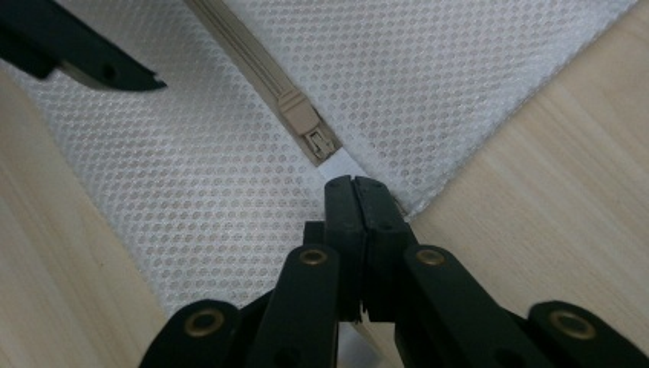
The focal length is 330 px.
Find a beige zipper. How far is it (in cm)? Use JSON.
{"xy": [286, 101], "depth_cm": 12.7}
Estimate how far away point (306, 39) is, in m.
0.131
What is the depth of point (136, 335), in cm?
11.6
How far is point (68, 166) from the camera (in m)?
0.129
